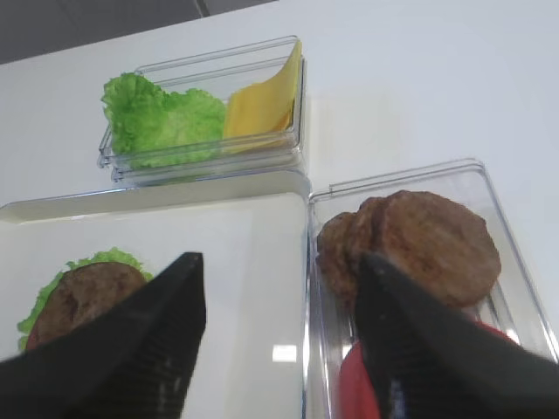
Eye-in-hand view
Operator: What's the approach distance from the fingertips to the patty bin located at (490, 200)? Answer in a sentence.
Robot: Depth-wise, along the approach, the patty bin located at (490, 200) lies in front of the fingers by 0.18 m.
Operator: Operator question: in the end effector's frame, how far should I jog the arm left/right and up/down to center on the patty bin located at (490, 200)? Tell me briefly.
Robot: Move 0.15 m right and 0.05 m down.
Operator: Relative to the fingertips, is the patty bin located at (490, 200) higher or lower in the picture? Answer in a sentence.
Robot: In the picture, the patty bin located at (490, 200) appears higher than the fingertips.
